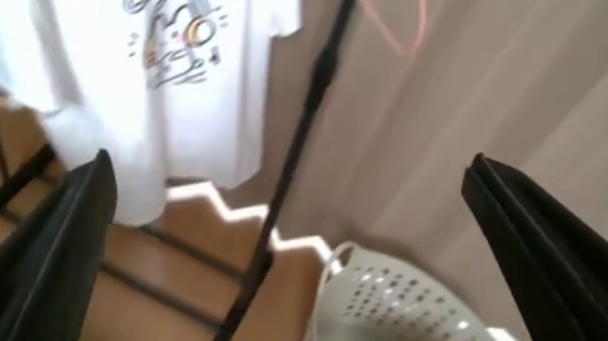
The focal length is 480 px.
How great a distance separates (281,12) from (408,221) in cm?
61.2

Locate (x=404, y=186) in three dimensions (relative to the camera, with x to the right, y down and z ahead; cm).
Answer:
(23.0, 3.8, 113.3)

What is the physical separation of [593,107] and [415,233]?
0.51m

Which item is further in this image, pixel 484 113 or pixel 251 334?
pixel 251 334

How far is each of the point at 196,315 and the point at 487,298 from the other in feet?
2.53

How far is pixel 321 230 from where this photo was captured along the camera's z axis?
1.38m

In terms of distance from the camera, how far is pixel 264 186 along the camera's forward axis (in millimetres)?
1367

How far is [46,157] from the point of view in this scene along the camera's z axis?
1.42 metres

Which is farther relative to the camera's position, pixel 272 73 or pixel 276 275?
pixel 276 275

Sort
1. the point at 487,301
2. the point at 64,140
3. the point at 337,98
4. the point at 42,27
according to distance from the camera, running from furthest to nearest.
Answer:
the point at 487,301
the point at 337,98
the point at 64,140
the point at 42,27

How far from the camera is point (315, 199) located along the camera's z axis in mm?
1287

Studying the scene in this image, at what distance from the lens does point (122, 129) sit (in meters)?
0.81

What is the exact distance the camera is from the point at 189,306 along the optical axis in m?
1.24

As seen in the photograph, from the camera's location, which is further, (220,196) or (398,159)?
(220,196)

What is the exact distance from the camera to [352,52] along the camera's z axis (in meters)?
0.94

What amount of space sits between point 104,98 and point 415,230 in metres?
0.81

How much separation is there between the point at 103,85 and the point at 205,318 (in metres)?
0.73

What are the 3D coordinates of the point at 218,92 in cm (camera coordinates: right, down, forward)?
(-15.9, -14.4, 89.0)

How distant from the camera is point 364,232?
4.281ft

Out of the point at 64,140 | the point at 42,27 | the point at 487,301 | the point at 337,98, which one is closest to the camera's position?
the point at 42,27

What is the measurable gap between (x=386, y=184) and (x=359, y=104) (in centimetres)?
23.2

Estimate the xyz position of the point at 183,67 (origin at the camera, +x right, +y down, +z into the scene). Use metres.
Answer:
(-0.209, -0.177, 0.819)

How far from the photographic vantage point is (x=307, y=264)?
1446 millimetres
